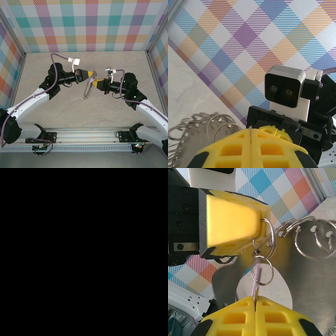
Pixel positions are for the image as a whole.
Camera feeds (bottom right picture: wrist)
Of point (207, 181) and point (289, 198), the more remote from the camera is point (289, 198).
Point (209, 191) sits four inches from the camera.
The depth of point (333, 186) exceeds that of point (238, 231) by twenty-four inches.
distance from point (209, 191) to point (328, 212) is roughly twenty-seven inches
